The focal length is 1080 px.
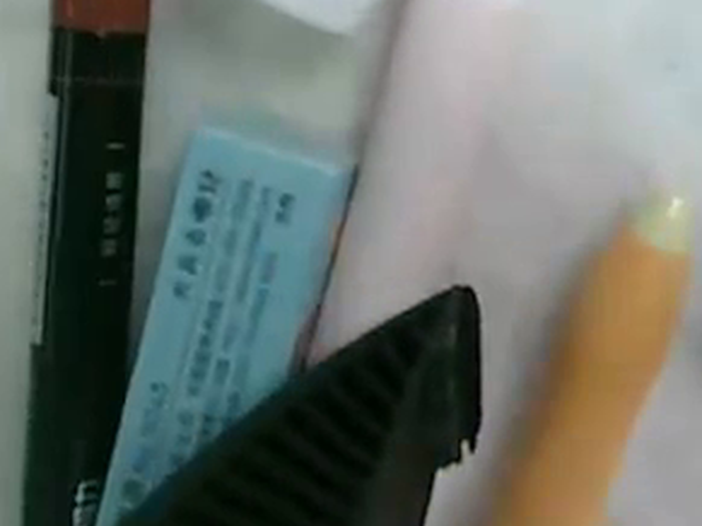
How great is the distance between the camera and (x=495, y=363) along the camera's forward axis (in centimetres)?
14.6

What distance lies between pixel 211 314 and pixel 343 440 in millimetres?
36

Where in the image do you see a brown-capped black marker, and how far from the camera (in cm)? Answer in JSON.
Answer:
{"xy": [78, 194], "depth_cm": 14.2}

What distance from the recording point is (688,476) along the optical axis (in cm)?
14.3

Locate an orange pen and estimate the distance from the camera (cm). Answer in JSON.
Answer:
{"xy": [572, 433], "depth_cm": 13.9}

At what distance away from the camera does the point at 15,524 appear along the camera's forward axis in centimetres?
16.8

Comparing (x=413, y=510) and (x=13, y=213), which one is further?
(x=13, y=213)

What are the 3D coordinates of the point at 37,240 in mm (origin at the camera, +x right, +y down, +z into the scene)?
(-39, -3, 146)

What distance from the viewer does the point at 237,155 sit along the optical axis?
0.133 metres

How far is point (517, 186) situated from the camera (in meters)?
0.138

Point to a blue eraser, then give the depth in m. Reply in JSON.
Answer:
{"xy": [220, 290], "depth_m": 0.138}

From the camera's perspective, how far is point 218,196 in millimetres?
135

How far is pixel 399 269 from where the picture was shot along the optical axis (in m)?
0.139

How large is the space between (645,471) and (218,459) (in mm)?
64

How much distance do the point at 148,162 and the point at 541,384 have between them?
0.195 ft

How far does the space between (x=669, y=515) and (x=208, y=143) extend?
0.078m

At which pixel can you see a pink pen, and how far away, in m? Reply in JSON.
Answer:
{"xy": [430, 97], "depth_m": 0.132}

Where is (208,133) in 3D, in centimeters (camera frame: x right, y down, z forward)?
(-1.7, -1.5, 13.3)

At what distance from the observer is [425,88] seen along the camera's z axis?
0.132 meters
